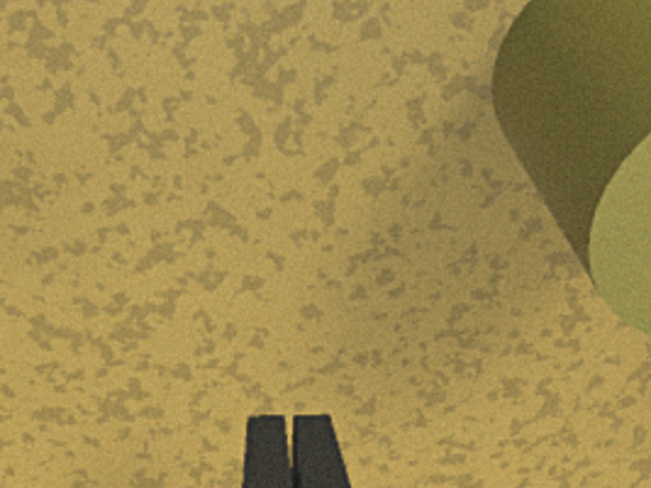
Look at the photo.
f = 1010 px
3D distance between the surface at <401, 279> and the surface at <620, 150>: 64 mm
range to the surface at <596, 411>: 199 mm
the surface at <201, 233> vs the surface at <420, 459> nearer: the surface at <201, 233>
